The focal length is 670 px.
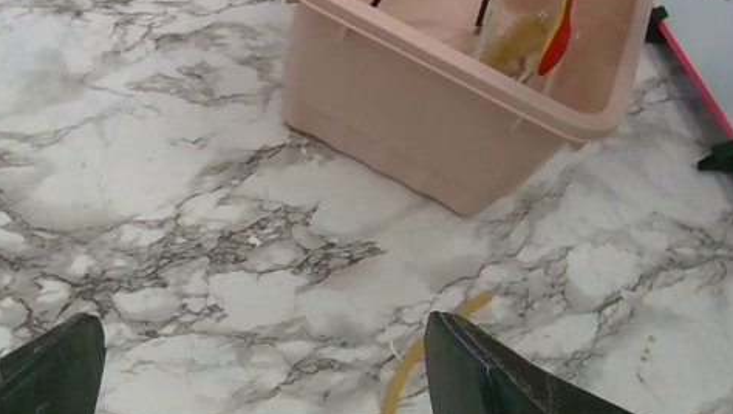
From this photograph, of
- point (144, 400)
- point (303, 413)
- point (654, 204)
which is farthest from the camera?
point (654, 204)

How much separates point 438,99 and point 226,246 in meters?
0.164

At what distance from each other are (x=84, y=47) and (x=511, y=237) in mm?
348

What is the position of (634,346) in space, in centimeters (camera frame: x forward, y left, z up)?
(49.5, -19.1, -10.1)

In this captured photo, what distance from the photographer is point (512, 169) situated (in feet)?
1.426

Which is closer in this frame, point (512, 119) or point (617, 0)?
point (512, 119)

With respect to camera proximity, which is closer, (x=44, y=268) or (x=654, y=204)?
(x=44, y=268)

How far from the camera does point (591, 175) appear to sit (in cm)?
57.2

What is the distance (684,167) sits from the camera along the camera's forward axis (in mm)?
611

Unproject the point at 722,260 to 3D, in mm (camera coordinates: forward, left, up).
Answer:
(568, -286, -44)

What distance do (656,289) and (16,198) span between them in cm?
46.4

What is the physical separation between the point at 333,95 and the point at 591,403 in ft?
1.208

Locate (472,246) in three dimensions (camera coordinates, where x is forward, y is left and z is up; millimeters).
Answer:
(498, -76, -29)

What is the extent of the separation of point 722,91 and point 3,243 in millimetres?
595

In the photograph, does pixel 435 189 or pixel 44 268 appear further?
pixel 435 189

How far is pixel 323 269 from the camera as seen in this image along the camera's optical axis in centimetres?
45.0

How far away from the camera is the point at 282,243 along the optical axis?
1.478 feet

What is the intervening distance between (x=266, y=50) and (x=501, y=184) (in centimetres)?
21.8

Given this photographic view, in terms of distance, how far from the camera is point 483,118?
0.404 m

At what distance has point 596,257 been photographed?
1.734 feet

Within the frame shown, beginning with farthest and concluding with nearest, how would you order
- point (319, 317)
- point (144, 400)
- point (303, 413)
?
point (319, 317)
point (303, 413)
point (144, 400)

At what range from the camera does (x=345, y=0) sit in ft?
1.234

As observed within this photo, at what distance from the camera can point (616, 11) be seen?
0.488 metres
